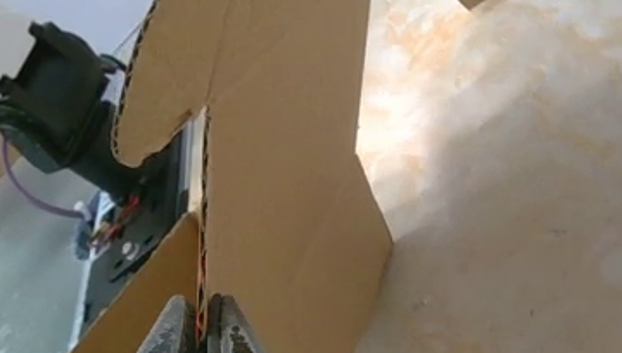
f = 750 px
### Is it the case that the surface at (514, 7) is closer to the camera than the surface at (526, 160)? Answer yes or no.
No

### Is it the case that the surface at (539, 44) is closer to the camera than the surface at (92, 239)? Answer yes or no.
Yes

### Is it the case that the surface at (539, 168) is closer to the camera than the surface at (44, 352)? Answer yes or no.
Yes

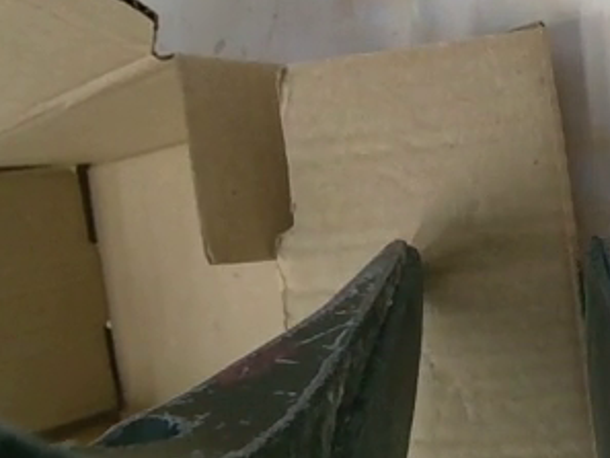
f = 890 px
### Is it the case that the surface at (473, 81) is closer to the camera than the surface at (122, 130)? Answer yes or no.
Yes

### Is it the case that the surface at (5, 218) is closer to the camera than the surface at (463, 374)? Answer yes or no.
No

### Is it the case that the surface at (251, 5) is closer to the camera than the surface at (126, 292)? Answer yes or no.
Yes

